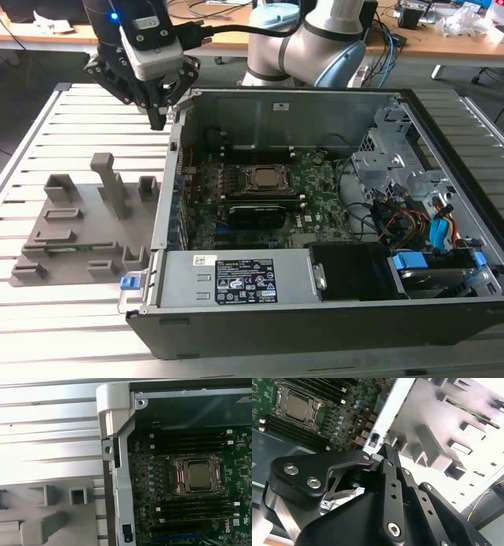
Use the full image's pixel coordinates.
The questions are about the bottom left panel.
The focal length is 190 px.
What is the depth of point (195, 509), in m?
0.357
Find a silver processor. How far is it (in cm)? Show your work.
Position in the image: (196, 475)
Edges: (198, 460), (201, 490)
Apparent span = sqrt((201 - 198)^2 + (490 - 460)^2) = 30 px
Physical span: about 5.8 cm
Depth = focal length * physical span / apparent span = 190 * 5.8 / 30 = 36.7 cm
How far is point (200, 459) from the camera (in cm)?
35.8
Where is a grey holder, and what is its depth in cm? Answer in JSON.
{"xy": [60, 501], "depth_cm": 36.6}
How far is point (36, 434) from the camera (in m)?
0.377
